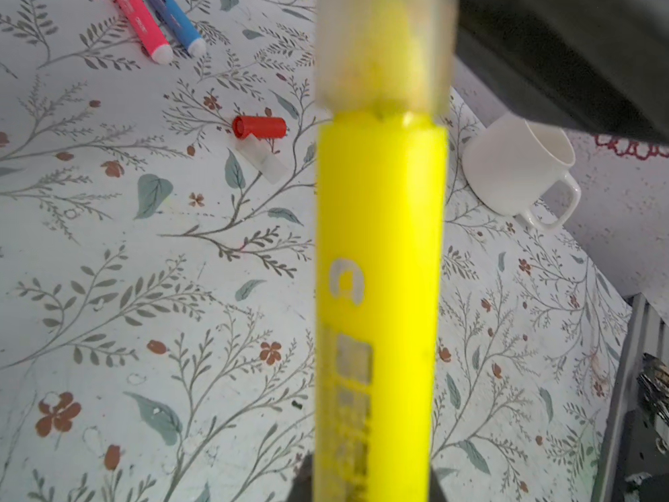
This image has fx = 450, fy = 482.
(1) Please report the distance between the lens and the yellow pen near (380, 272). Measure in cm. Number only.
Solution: 5.0
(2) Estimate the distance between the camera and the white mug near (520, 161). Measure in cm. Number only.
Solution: 44.0
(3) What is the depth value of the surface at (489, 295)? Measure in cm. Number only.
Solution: 41.3
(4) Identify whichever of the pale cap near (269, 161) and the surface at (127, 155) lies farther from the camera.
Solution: pale cap near (269, 161)
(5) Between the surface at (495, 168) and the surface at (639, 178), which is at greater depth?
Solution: surface at (639, 178)
